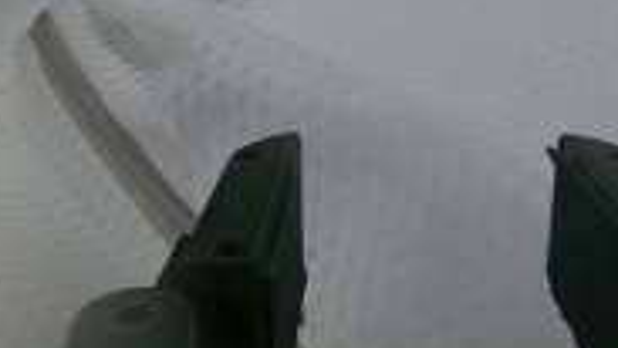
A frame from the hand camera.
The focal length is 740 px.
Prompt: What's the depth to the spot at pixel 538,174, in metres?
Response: 0.191 metres.

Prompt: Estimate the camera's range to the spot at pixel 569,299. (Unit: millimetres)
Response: 93 millimetres.

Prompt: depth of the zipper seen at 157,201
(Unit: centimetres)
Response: 21.1 centimetres.

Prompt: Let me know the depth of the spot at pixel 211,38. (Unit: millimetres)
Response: 228 millimetres.

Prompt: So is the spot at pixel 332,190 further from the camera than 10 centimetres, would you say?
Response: Yes.

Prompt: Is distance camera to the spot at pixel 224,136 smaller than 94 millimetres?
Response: No.

